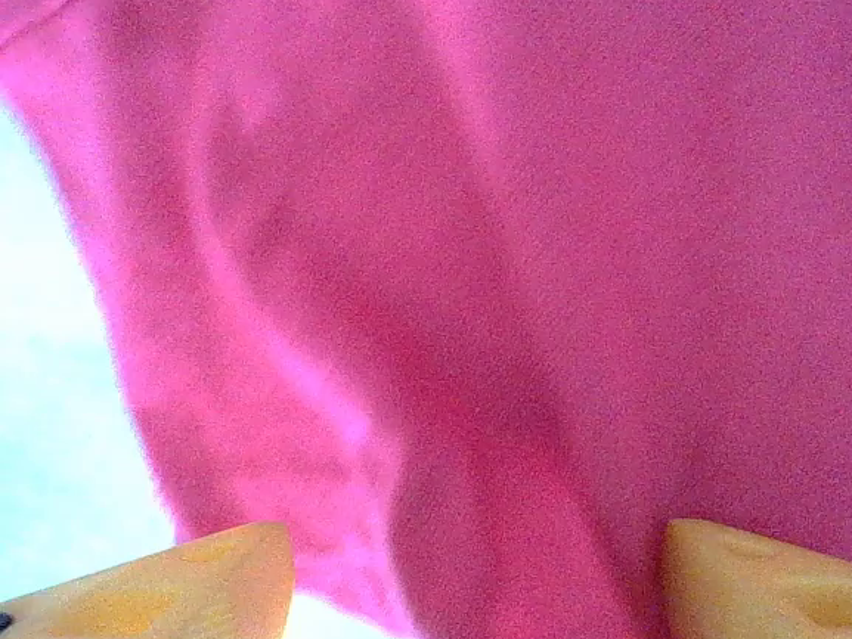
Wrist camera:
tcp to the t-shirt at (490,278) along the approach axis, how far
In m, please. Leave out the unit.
0.015
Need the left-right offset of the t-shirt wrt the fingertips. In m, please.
right: 0.002
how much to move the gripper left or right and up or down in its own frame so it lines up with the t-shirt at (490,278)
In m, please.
right: 0.002; up: 0.041
